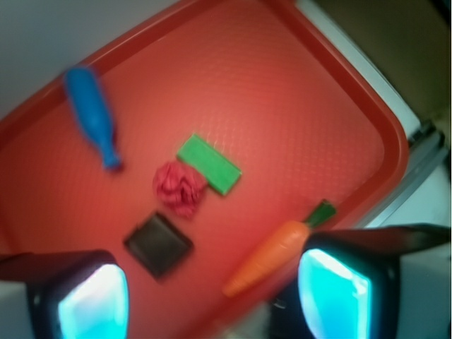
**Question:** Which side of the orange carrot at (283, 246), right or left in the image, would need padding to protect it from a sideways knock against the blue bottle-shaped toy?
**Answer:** left

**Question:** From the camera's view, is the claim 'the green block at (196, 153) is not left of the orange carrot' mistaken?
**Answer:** yes

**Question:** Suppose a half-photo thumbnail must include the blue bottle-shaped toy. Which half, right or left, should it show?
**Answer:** left

